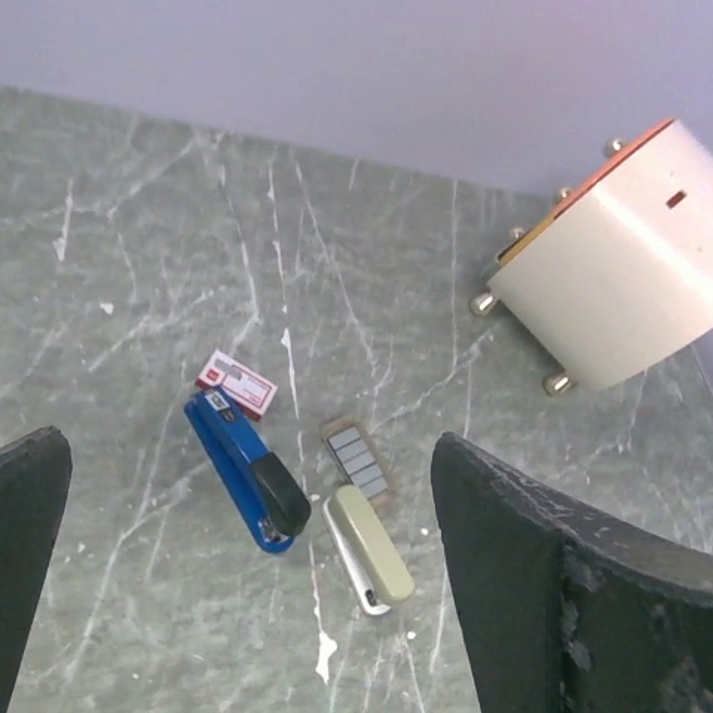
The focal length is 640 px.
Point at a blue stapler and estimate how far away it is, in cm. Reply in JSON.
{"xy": [269, 498], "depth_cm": 50.9}
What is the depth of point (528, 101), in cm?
77.8
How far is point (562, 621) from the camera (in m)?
0.08
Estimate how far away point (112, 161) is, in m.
0.69
